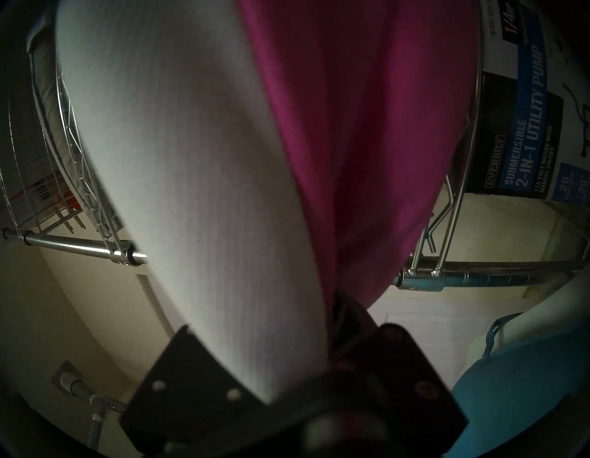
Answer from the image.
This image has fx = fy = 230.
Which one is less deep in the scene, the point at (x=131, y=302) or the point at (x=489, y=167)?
The point at (x=489, y=167).

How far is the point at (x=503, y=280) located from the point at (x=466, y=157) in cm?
13.9 cm.

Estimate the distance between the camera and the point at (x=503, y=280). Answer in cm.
18.8 cm.

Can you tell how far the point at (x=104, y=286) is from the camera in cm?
126.4 cm.

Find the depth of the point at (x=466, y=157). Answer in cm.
14.5 cm.

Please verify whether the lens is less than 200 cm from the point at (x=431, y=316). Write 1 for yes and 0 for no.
1

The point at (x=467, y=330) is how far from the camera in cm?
86.4 cm.

